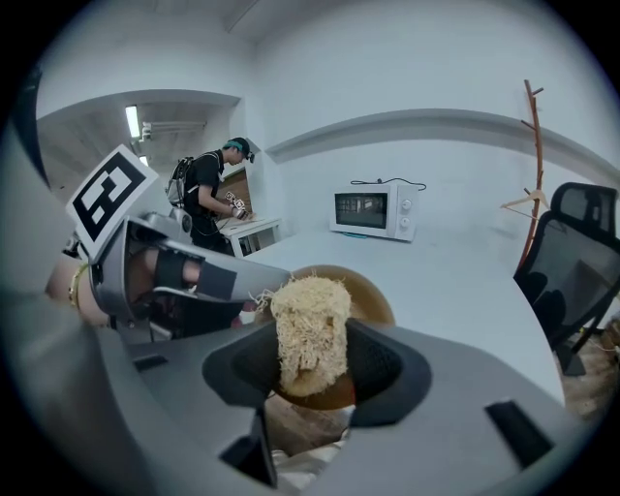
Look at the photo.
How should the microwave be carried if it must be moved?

Unplugged, level, with both hands

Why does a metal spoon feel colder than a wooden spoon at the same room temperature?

Metal conducts heat away from the skin more quickly than wood does.

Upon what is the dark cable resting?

The dark cable is resting on top of the microwave.

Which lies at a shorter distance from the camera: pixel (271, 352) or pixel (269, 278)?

pixel (271, 352)

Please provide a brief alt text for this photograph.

Gripper view of a white-walled workspace

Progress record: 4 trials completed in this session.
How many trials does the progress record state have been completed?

4 trials

